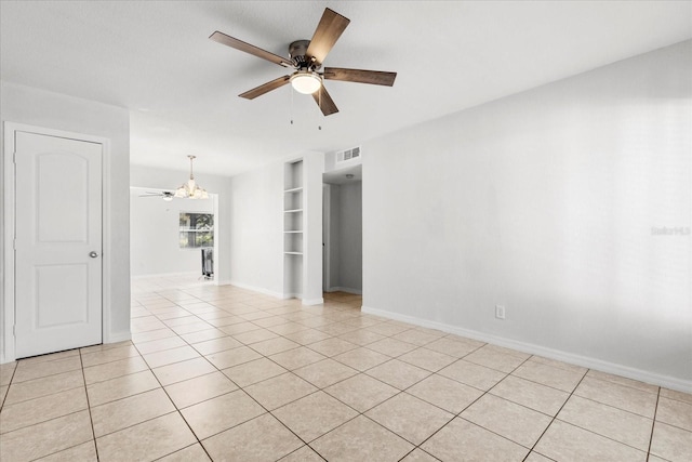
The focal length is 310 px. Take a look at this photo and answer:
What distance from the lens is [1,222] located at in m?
3.02

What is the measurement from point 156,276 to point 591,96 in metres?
10.8

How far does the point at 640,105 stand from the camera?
2.63 meters

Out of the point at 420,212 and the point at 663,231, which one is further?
the point at 420,212

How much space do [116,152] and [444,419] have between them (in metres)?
4.29

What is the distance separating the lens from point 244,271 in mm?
7379

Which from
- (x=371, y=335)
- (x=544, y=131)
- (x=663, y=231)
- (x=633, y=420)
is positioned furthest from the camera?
(x=371, y=335)

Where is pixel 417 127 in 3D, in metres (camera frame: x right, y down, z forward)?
(0.98, -1.42, 4.25)

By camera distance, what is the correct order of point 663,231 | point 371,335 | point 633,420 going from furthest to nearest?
point 371,335 > point 663,231 > point 633,420

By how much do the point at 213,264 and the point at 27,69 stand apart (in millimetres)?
6567

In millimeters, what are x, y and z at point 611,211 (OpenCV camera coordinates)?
(2351, -172, 2760)

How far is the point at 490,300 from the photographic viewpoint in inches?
138

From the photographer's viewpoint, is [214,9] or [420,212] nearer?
[214,9]

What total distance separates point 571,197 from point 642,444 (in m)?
1.99

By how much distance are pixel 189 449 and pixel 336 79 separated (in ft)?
8.69

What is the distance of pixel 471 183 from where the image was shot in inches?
145

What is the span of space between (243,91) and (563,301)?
12.6 feet

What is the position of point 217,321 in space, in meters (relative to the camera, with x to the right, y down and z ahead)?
(-1.84, 1.30, 4.46)

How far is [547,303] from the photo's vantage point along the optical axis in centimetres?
310

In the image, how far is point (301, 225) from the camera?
20.1 ft

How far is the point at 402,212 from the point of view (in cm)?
441

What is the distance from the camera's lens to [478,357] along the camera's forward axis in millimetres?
3109
